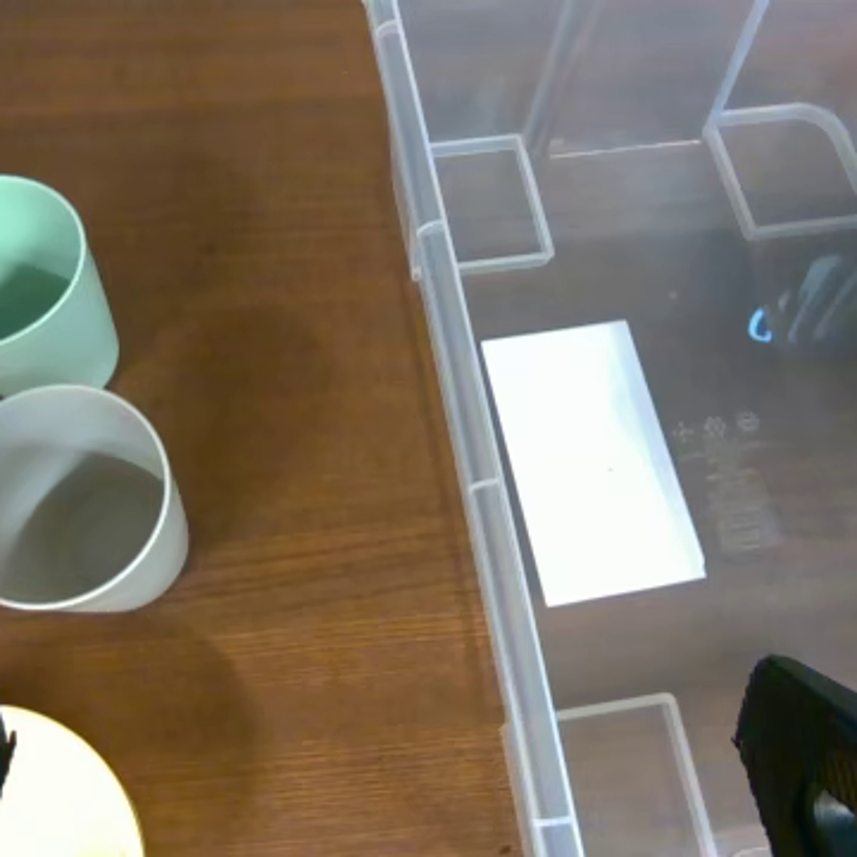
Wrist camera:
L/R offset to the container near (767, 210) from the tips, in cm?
right: 19.9

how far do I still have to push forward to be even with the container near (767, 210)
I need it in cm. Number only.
33.5

